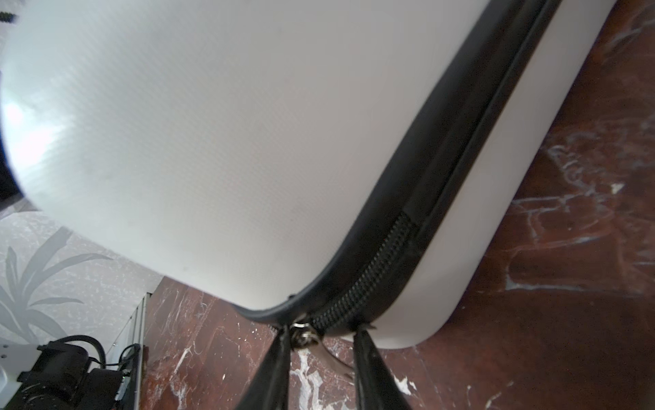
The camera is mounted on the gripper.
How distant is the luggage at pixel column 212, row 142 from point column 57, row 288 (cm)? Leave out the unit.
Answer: 90.1
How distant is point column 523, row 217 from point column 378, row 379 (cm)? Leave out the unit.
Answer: 15.2
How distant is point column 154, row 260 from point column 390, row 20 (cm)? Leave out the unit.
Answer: 8.8
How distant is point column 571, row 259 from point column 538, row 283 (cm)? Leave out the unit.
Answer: 2.1
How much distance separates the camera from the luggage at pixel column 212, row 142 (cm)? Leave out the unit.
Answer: 5.2
